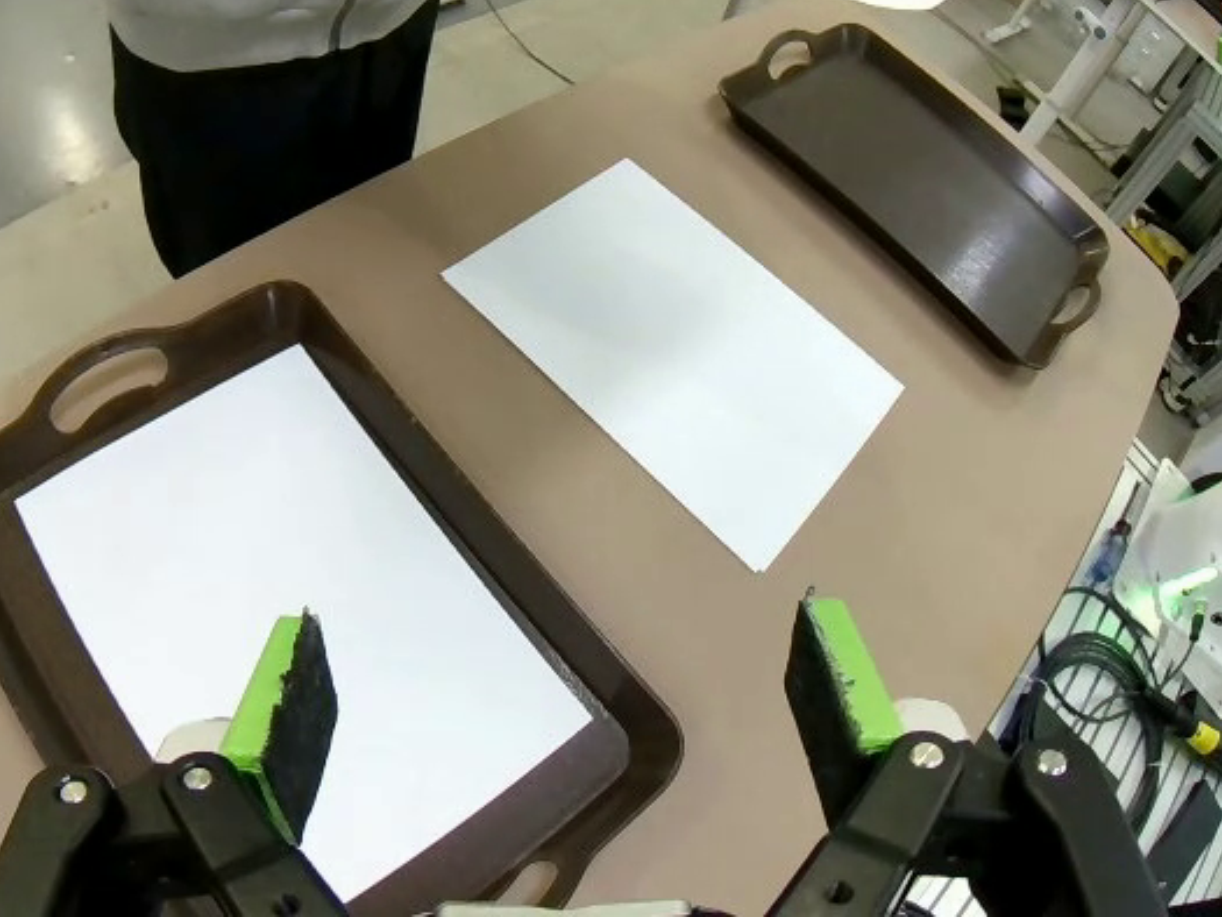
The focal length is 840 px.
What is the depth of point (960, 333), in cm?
65.9
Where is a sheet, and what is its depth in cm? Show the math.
Pixel: (722, 382)
Opposite edges: (543, 210), (833, 483)
Apparent size = sqrt((833 - 543)^2 + (483 - 210)^2) = 398 px
Physical size: about 29.7 cm
Depth = focal length * physical size / apparent size = 840 * 29.7 / 398 = 62.7 cm
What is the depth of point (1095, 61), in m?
1.666
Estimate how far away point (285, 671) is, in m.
0.115
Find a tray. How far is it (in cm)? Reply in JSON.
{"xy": [857, 119], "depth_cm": 78.6}
